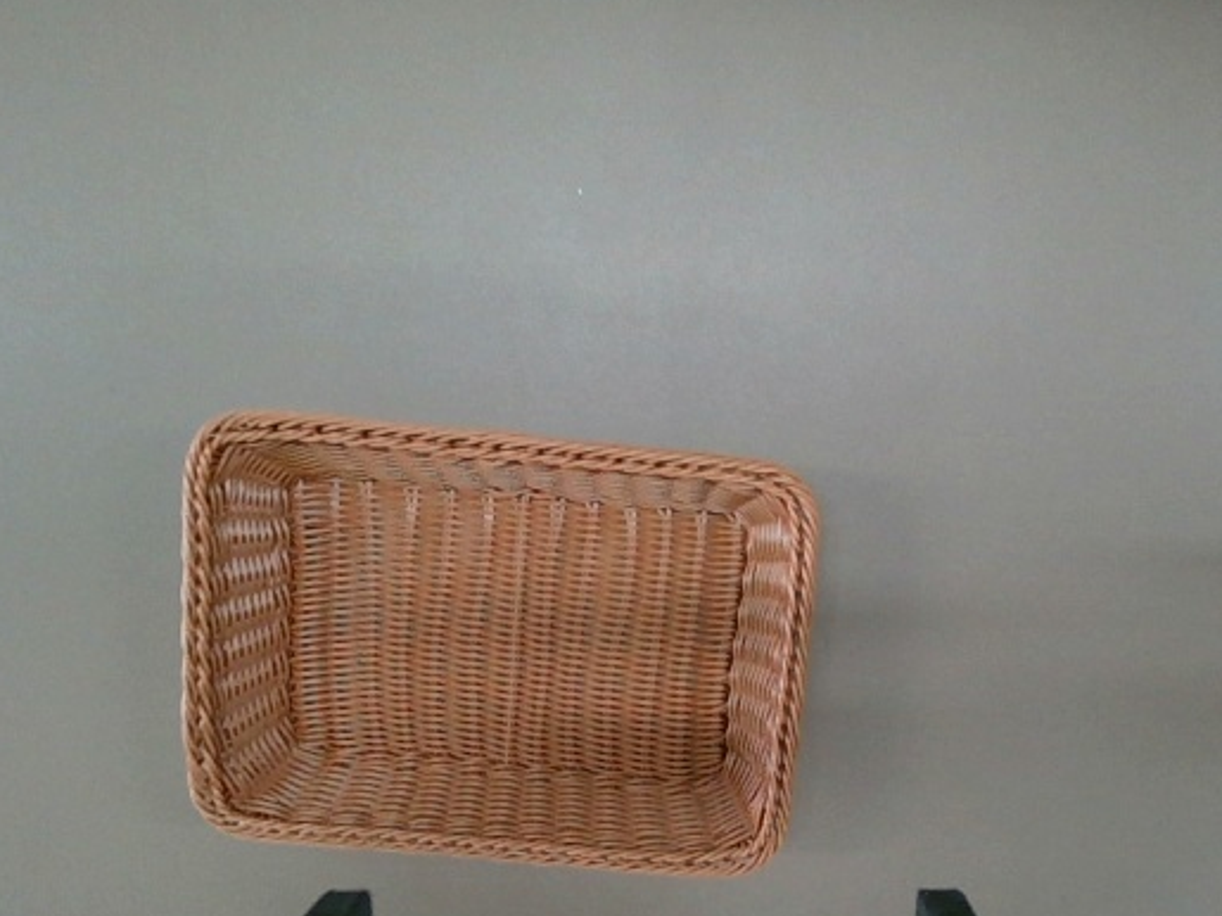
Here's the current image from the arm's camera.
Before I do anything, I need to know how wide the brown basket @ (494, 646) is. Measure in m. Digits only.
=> 0.238
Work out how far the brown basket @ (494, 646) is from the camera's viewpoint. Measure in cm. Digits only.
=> 56.6
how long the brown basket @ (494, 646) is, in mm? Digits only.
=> 340
